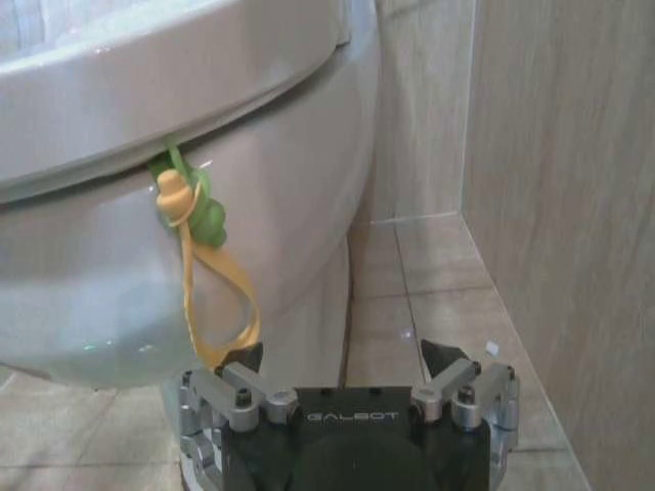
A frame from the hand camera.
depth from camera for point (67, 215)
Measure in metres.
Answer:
That's 0.174 metres.
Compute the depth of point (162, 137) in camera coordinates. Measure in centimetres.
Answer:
About 17.2 centimetres from the camera.
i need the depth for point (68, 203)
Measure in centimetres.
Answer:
I'd say 17.3 centimetres.
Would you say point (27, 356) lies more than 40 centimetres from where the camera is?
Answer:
no
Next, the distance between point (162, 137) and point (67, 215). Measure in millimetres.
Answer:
60 millimetres
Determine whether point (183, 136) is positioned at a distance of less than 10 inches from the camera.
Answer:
yes
